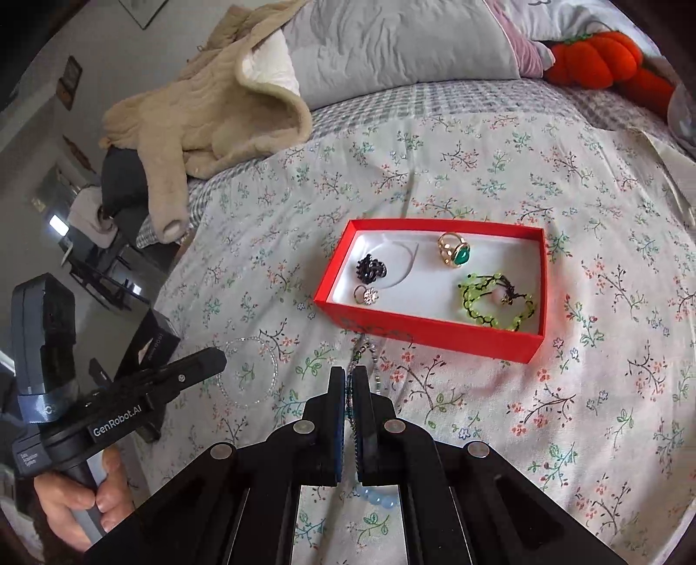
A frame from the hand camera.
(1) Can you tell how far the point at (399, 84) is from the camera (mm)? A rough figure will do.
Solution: 489 mm
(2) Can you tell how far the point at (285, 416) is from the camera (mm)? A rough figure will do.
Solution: 243 mm
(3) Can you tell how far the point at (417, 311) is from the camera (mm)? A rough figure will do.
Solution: 201 mm
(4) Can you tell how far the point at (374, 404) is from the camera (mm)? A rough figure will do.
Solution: 94 mm
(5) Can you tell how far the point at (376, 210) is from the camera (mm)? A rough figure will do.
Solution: 329 mm
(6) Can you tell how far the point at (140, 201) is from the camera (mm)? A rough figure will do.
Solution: 892 mm
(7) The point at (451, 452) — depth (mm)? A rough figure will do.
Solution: 69 mm
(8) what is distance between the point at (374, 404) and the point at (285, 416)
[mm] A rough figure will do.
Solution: 180 mm
